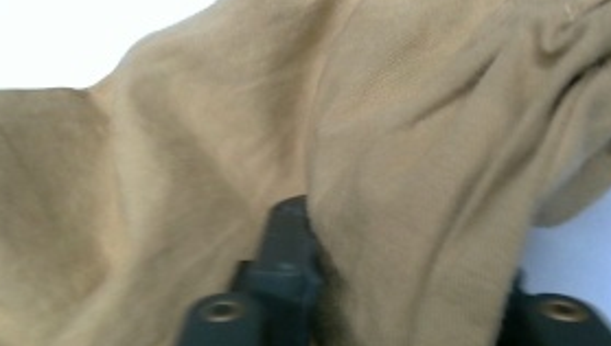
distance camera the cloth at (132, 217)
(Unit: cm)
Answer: about 11.7cm
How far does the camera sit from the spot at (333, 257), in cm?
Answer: about 8.8cm
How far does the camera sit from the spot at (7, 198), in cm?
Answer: about 13.0cm
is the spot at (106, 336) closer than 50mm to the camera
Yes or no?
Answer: no
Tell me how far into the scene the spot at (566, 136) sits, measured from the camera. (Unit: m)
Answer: about 0.075m
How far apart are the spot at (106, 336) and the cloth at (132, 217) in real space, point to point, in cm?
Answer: about 2.9cm
